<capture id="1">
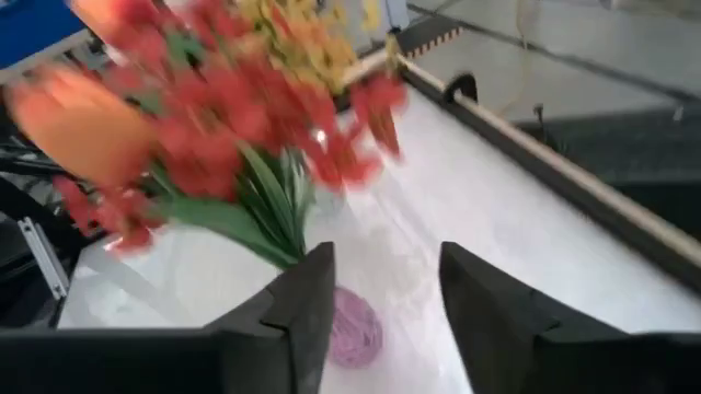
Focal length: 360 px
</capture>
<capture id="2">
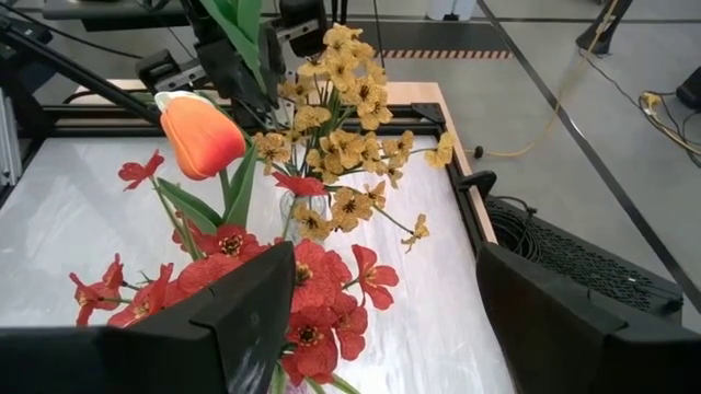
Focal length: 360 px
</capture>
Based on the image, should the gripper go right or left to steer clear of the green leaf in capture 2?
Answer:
Right
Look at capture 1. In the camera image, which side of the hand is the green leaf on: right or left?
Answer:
Left
